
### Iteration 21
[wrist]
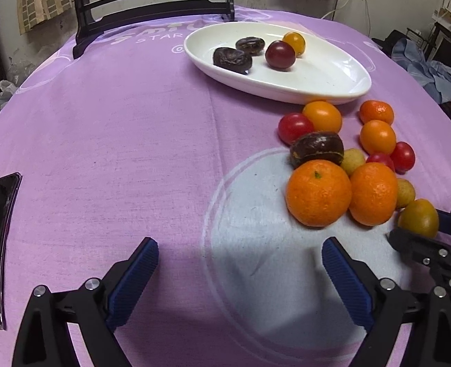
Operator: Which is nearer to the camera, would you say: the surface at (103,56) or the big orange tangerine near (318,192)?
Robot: the big orange tangerine near (318,192)

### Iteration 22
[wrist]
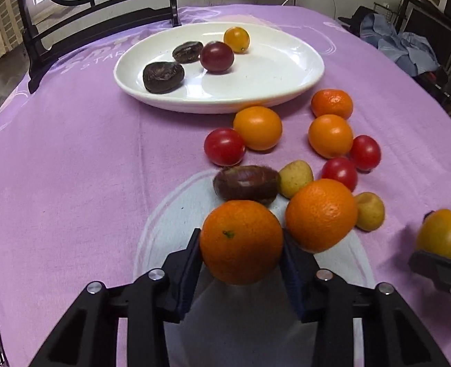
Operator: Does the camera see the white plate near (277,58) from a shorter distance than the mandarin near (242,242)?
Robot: no

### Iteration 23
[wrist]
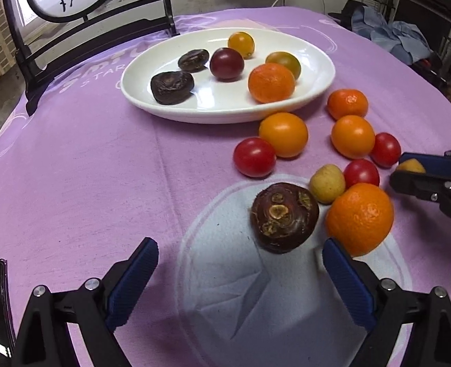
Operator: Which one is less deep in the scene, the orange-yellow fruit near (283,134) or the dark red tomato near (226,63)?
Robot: the orange-yellow fruit

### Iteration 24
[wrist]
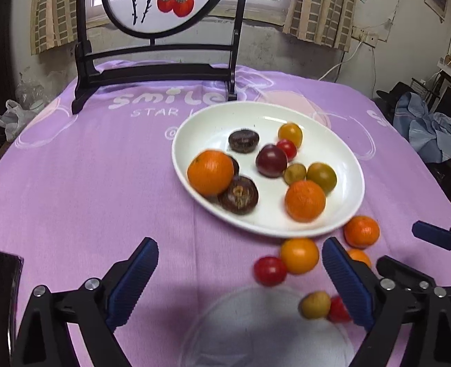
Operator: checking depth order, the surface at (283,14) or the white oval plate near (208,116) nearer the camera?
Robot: the white oval plate near (208,116)
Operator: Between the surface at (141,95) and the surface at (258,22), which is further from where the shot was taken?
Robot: the surface at (258,22)
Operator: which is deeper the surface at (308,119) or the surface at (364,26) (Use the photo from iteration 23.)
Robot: the surface at (364,26)
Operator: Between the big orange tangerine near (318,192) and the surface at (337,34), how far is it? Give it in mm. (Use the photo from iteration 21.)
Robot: 512 mm
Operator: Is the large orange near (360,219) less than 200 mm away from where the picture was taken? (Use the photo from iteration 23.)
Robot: yes
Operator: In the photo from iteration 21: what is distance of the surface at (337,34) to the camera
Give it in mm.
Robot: 379 mm
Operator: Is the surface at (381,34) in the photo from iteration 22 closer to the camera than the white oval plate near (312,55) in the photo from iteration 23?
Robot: no
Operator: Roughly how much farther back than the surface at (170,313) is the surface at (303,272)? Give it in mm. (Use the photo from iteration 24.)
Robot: 23 mm
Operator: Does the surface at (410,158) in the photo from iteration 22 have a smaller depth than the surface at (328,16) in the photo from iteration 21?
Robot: yes
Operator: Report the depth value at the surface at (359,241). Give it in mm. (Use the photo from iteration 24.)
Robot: 192 mm
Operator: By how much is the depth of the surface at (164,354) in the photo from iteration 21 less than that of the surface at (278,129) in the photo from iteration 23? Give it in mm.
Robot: 61 mm
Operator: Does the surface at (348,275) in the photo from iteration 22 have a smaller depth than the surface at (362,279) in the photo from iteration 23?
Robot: no
